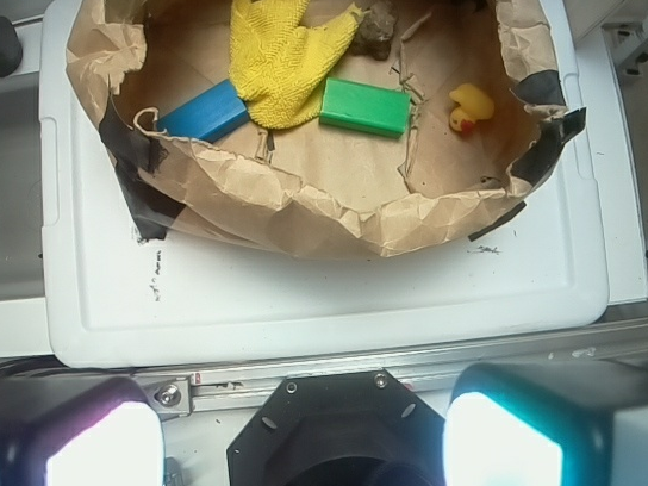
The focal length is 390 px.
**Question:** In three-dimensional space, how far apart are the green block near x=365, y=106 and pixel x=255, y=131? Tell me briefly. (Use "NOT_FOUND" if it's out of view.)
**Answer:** Straight line: 8 cm.

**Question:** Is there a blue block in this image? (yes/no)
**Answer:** Yes

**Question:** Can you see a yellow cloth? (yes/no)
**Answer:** Yes

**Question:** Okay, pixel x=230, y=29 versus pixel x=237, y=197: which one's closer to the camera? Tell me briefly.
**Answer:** Pixel x=237, y=197 is nearer.

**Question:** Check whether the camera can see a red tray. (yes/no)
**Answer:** No

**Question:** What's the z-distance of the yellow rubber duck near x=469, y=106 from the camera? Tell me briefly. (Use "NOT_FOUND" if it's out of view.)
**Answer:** 28 cm.

